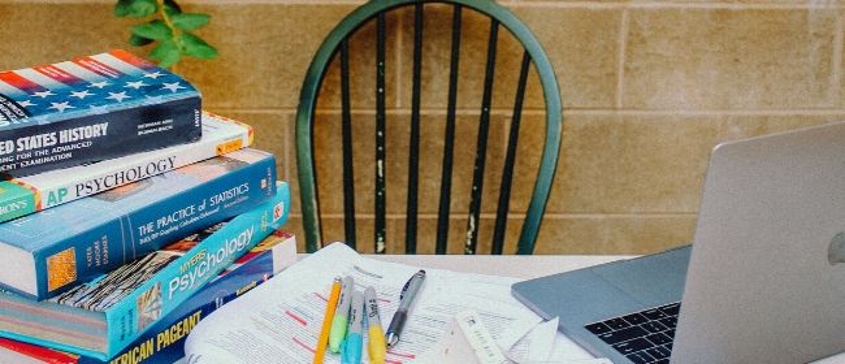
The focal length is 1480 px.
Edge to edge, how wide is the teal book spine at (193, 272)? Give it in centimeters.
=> 3.6 centimeters
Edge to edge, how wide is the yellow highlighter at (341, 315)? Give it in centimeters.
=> 1.5 centimeters
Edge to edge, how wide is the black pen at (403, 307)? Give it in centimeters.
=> 1.2 centimeters
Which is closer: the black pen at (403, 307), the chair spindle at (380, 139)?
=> the black pen
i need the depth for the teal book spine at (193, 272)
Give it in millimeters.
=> 1529 millimeters
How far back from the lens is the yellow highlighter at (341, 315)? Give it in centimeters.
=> 154.4 centimeters
